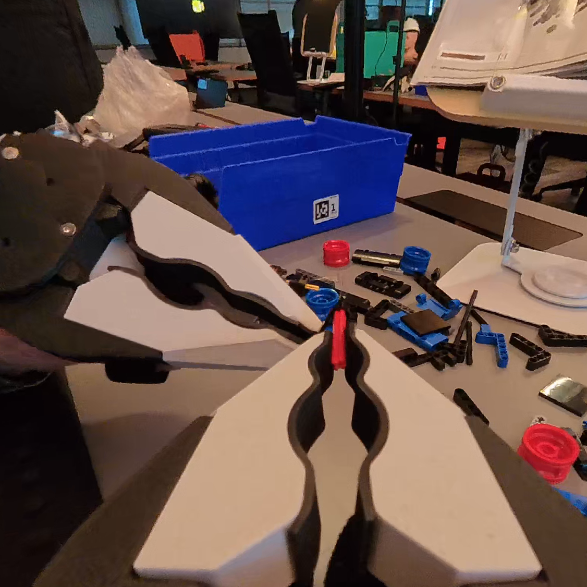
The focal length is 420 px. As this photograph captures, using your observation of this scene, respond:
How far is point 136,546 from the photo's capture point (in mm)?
63

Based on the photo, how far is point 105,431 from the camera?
0.285 meters

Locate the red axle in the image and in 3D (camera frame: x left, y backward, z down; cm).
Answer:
[339, 351], at (-1.6, -13.1, 2.1)

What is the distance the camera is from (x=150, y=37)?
487.4 cm

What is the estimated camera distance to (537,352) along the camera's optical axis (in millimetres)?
313

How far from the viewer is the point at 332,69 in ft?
11.105

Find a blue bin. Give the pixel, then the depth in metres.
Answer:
[287, 178], 0.517 metres

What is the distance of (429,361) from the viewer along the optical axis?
1.062 feet

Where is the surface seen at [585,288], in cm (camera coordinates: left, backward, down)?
(-29.0, -39.1, 0.0)

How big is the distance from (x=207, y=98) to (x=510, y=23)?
4.357ft

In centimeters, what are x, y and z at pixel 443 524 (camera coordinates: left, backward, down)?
(-2.5, -6.1, 3.9)

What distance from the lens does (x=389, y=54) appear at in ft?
9.057

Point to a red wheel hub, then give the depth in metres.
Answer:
(547, 452), 0.219 metres

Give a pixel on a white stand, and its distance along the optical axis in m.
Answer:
(569, 303), 0.375 m

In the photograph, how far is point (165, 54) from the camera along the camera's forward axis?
4741 millimetres

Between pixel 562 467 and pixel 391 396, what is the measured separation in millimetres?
185
